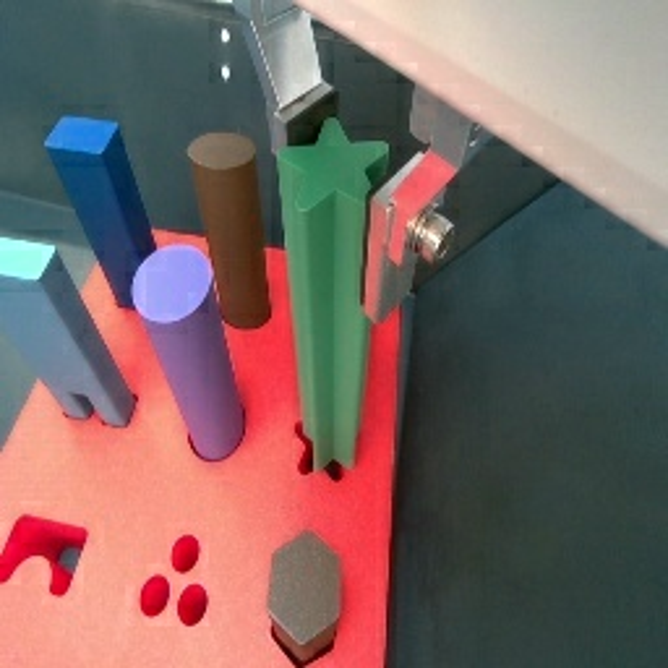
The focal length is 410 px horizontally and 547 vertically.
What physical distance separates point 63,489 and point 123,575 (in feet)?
0.18

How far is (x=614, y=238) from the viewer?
9.16 inches

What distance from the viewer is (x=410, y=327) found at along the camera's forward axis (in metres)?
0.34

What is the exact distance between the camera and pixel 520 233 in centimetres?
29.2

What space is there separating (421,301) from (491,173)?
3.71 inches

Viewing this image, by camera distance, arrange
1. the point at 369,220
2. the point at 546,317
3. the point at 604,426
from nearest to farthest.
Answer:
the point at 369,220 → the point at 604,426 → the point at 546,317

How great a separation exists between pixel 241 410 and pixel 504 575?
0.502 feet

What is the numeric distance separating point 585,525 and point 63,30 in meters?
0.43

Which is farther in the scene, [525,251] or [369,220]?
[525,251]

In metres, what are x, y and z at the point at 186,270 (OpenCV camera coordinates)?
(-0.059, -0.020, 0.171)

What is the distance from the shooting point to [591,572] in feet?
0.57

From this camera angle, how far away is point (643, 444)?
180 millimetres

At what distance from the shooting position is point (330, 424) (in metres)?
0.21

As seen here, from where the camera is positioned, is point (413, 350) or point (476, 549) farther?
point (413, 350)

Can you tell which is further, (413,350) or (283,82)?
(413,350)

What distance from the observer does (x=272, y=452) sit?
242 mm

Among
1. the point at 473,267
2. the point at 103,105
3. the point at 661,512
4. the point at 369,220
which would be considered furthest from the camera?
the point at 103,105

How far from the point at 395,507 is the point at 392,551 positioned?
23mm

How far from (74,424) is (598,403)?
293 millimetres

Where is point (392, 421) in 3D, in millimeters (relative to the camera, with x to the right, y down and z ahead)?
(41, 41, 252)

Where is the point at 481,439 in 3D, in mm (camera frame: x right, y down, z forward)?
(93, 48, 244)

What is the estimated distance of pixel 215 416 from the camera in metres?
0.21

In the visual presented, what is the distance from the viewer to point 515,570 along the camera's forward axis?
0.20m
